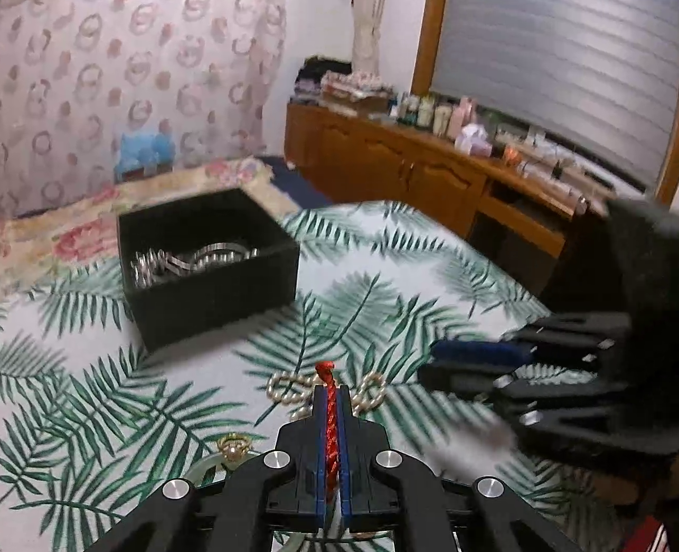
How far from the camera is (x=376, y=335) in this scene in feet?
0.832

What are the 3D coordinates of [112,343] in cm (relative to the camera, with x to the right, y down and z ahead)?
(-17.4, 4.7, 20.2)

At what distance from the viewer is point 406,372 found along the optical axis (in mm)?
227

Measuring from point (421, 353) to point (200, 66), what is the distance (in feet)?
6.840

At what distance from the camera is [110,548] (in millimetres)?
34

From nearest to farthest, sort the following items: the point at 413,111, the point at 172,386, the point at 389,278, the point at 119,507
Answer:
the point at 119,507, the point at 172,386, the point at 389,278, the point at 413,111

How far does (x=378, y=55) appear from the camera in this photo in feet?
5.893

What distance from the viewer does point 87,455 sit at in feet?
0.424

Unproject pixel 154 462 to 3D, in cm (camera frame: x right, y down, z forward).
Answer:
(-10.6, 10.3, 14.1)

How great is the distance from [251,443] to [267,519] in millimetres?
121

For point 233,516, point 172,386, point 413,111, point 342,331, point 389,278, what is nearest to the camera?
point 233,516

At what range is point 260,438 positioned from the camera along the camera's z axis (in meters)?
0.169

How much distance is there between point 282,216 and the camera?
15.22 inches

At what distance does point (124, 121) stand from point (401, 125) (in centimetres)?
158.4

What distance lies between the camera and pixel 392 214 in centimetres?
44.5

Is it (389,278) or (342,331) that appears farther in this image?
(389,278)

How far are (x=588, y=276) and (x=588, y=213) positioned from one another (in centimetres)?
15.3

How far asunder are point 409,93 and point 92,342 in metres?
2.039

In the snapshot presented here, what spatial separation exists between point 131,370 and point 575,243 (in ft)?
2.790

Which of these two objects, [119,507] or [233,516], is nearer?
[233,516]

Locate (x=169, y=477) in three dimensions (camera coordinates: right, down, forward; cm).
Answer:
(-9.5, 10.9, 13.7)

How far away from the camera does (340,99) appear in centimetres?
166.4

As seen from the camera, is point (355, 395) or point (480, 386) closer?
point (480, 386)
